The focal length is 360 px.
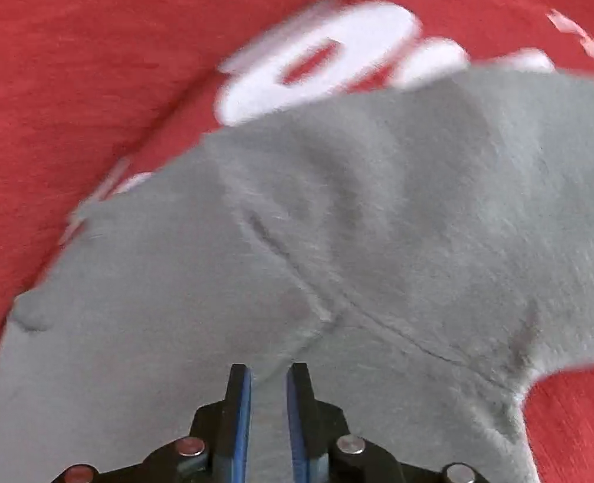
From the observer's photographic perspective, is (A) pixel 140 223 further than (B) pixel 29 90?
Yes

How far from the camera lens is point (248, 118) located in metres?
0.206

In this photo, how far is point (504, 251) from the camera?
135 millimetres

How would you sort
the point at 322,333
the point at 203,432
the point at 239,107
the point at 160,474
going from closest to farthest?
the point at 160,474 < the point at 203,432 < the point at 322,333 < the point at 239,107

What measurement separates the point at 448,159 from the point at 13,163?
251 millimetres

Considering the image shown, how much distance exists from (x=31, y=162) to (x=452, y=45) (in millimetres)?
269

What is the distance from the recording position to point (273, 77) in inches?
8.28

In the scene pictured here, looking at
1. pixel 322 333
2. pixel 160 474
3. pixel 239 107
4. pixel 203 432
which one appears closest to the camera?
pixel 160 474

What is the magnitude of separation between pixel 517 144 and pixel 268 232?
0.129 meters

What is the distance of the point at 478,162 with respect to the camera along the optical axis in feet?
0.483

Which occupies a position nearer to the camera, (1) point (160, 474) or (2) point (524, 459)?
(1) point (160, 474)

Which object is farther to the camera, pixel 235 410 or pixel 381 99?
pixel 381 99

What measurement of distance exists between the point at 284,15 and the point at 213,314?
20.6 cm

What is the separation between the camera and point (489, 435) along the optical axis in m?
0.112

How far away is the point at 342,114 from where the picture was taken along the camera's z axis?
18.3 centimetres

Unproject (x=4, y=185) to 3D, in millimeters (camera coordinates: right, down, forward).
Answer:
(-194, -45, 185)

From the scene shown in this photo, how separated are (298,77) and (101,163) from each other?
15.3cm

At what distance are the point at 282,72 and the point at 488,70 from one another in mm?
120

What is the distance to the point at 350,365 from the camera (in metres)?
0.144

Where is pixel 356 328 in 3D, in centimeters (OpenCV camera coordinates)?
(2.5, 3.6, 14.9)

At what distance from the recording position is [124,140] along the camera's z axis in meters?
0.236

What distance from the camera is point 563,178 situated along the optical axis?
0.433 ft

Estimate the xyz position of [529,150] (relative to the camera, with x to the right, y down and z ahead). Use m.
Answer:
(0.107, -0.045, 0.140)
